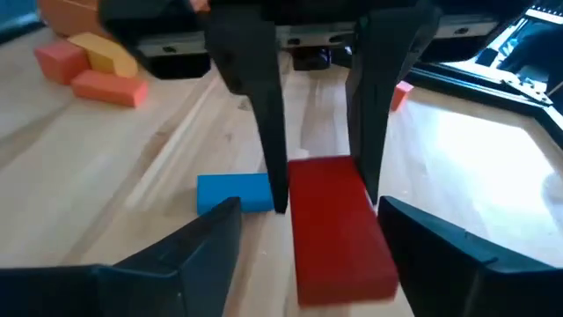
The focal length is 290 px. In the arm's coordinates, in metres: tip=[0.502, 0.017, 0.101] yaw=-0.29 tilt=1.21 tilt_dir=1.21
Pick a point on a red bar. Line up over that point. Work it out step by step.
Red bar: at (345, 265)
Where the gripper would land: (315, 208)
Offset right in the picture ~ 0.005 m
Offset up in the picture ~ -0.027 m
Picture right, in the arm's axes = (cos(yaw), sin(yaw)) = (cos(-0.29), sin(-0.29)) = (0.958, -0.286)
Picture up, in the arm's axes = (-sin(yaw), cos(yaw)) = (0.286, 0.958)
Move = offset right * picture right + offset up * picture up = 0.005 * (0.958, -0.286) + (-0.027) * (0.286, 0.958) = (-0.003, -0.027) m
Goal = tip + move = (0.502, 0.017) + (-0.003, -0.027) = (0.499, -0.010) m
Distance to move = sqrt((-0.003)**2 + (-0.027)**2) = 0.027 m
Lined up to begin with (within 0.02 m)? 0.027 >= 0.02, so no
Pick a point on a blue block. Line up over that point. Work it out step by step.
Blue block: at (247, 186)
Where the gripper would land: (315, 208)
Offset right in the picture ~ -0.025 m
Offset up in the picture ~ 0.087 m
Picture right, in the arm's axes = (cos(yaw), sin(yaw)) = (cos(-0.29), sin(-0.29)) = (0.958, -0.286)
Picture up, in the arm's axes = (-sin(yaw), cos(yaw)) = (0.286, 0.958)
Move = offset right * picture right + offset up * picture up = -0.025 * (0.958, -0.286) + 0.087 * (0.286, 0.958) = (0.001, 0.090) m
Goal = tip + move = (0.502, 0.017) + (0.001, 0.090) = (0.503, 0.107) m
Distance to move = sqrt(0.001**2 + 0.090**2) = 0.090 m
Lined up to begin with (within 0.02 m)? 0.090 >= 0.02, so no
